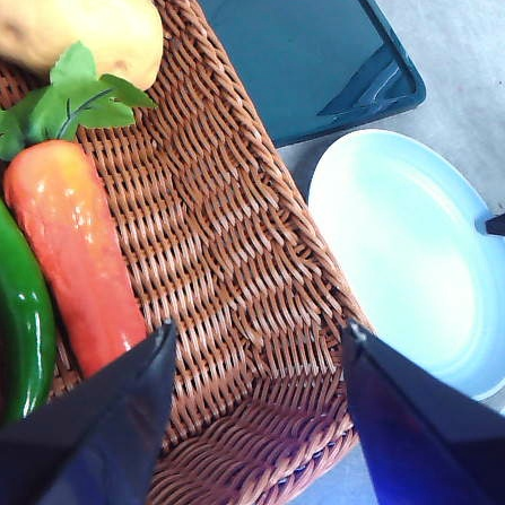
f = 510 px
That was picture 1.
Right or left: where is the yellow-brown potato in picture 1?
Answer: left
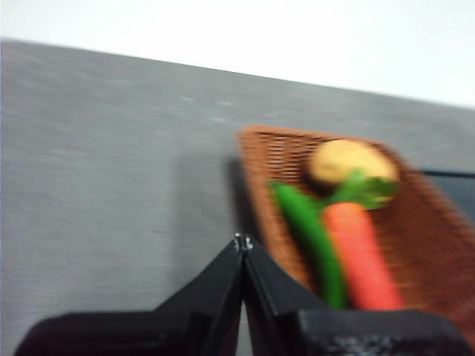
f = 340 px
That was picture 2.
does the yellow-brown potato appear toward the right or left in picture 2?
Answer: right
